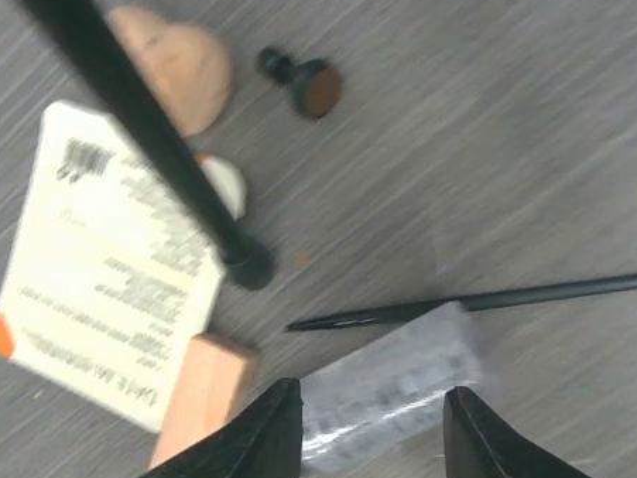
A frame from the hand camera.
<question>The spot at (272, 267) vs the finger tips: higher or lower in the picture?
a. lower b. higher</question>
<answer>b.</answer>
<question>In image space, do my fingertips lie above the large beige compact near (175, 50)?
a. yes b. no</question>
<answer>b.</answer>
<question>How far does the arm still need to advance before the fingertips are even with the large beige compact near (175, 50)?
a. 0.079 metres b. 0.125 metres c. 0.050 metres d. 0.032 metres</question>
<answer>b.</answer>
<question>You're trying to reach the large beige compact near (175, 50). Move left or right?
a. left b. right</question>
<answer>a.</answer>
